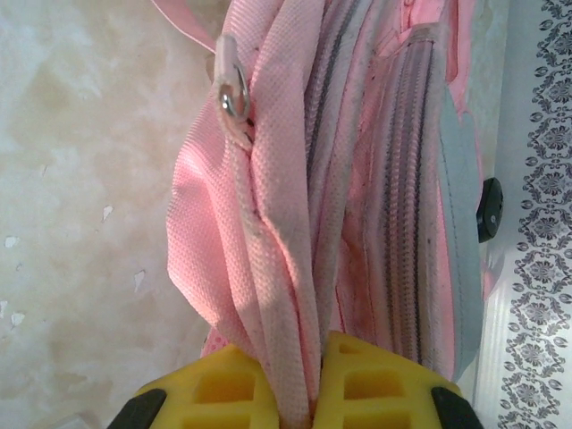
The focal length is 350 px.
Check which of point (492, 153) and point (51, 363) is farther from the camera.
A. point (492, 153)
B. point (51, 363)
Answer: A.
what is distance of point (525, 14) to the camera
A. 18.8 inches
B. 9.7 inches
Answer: A.
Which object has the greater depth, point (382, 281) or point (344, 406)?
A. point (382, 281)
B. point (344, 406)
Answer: A.
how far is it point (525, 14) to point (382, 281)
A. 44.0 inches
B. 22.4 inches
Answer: B.
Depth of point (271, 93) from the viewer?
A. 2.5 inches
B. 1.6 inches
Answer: A.
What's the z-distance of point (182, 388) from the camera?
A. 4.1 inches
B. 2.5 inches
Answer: B.
